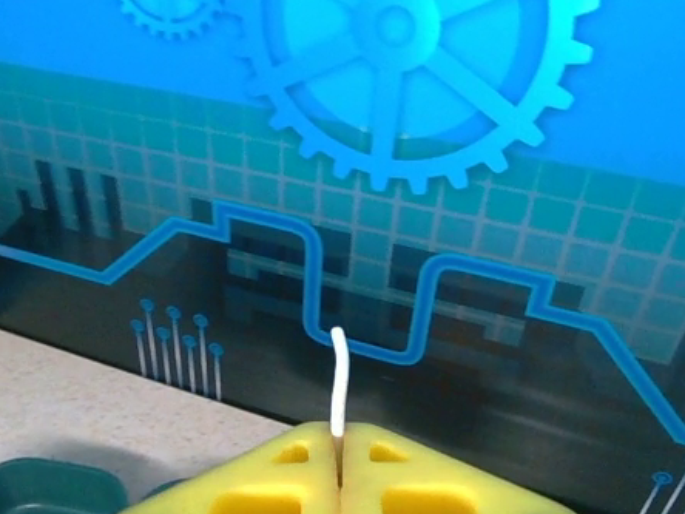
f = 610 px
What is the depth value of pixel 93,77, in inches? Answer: 22.6 inches.
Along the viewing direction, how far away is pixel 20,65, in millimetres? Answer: 594 millimetres.
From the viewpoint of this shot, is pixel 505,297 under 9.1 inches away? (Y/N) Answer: N.
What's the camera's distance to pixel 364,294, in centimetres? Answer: 61.4 centimetres.
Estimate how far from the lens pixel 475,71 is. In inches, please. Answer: 18.2 inches.
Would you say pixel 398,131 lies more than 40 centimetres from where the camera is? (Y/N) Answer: Y.
